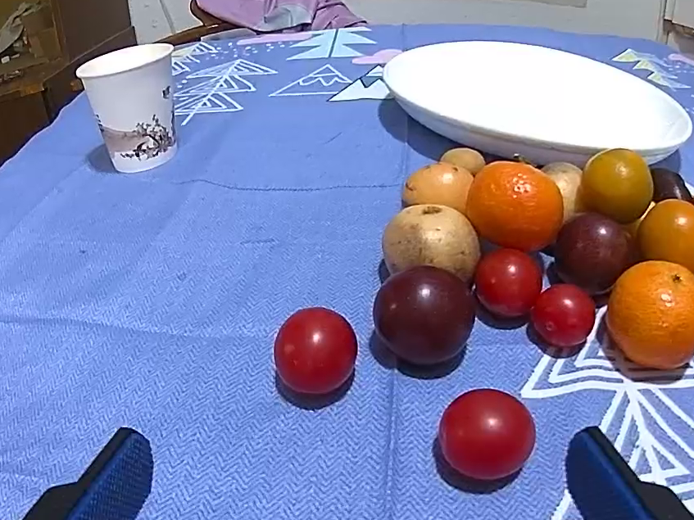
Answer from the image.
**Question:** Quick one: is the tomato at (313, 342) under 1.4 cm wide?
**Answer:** no

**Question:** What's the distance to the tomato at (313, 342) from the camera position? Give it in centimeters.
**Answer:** 17.7 cm

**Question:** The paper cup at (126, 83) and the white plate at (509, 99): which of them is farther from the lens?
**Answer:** the white plate

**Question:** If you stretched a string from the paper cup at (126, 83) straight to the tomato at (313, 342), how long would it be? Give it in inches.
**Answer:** 9.5 in

